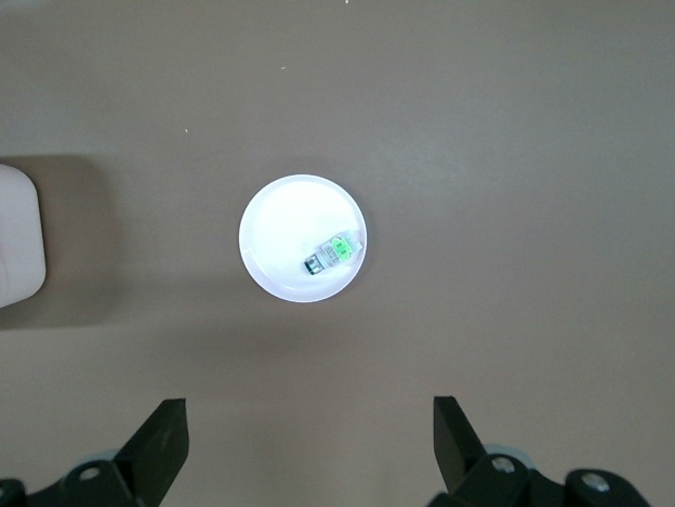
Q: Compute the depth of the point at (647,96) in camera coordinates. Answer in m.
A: 0.594 metres
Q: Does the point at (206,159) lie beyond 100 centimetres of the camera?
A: no
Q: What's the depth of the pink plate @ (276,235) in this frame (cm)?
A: 61.4 centimetres
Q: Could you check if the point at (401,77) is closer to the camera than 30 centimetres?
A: no
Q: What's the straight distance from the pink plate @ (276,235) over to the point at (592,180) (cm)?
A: 46.9 centimetres
